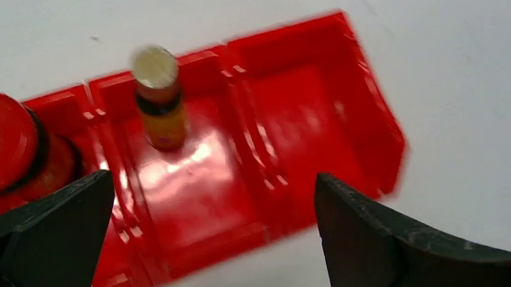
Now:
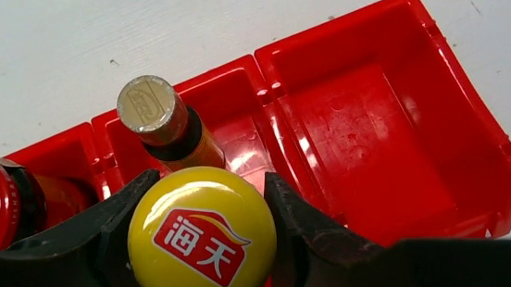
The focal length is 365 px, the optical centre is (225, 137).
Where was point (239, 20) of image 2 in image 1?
[207, 18]
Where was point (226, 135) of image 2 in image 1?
[194, 110]
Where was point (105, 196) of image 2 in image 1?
[97, 146]
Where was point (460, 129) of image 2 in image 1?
[368, 116]
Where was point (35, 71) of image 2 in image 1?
[19, 40]
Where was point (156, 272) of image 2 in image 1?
moved
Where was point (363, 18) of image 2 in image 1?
[307, 27]
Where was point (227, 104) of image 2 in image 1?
[197, 83]
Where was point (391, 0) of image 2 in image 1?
[328, 16]
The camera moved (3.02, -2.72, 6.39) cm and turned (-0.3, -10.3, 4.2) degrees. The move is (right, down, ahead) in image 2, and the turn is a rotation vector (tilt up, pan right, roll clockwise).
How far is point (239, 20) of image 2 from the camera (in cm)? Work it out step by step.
Match in image 1: (207, 18)
Lens distortion: small
Without the rotation = (207, 18) rotated by (0.3, 10.3, -4.2) degrees = (264, 14)
Parallax in x = 264 - 239 = 25 px
Pixels from centre = 264 - 225 = 39 px
Depth = (focal length * move right - pixels from centre * move ahead) / parallax = (365 * 3.02 - 39 * 6.39) / 25 = (1102.3 - 249.21) / 25 = 853.09 / 25 = 34.1 cm
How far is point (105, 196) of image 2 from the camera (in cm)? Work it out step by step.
Match in image 1: (97, 146)
Lens distortion: small
Without the rotation = (97, 146) rotated by (0.3, 10.3, -4.2) degrees = (168, 150)
Parallax in x = 168 - 105 = 63 px
Pixels from centre = 168 - 225 = -57 px
Depth = (focal length * move right - pixels from centre * move ahead) / parallax = (365 * 3.02 - (-57) * 6.39) / 63 = (1102.3 - (-364.23)) / 63 = 1466.53 / 63 = 23.3 cm
